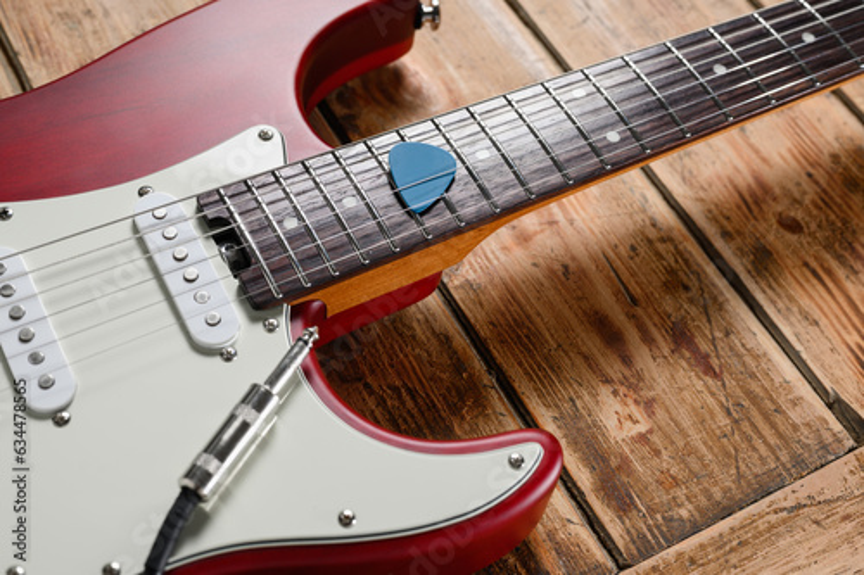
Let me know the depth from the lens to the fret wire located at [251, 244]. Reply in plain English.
The fret wire located at [251, 244] is at a depth of 53.0 cm.
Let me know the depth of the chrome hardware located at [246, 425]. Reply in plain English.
The chrome hardware located at [246, 425] is at a depth of 49.0 cm.
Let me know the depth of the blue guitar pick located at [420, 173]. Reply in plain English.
The blue guitar pick located at [420, 173] is at a depth of 54.8 cm.
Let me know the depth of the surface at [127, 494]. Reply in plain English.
The surface at [127, 494] is at a depth of 48.4 cm.
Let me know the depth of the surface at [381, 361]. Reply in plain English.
The surface at [381, 361] is at a depth of 59.7 cm.
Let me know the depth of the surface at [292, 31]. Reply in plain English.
The surface at [292, 31] is at a depth of 58.9 cm.
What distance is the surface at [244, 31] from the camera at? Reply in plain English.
From the lens, the surface at [244, 31] is about 58.7 cm away.
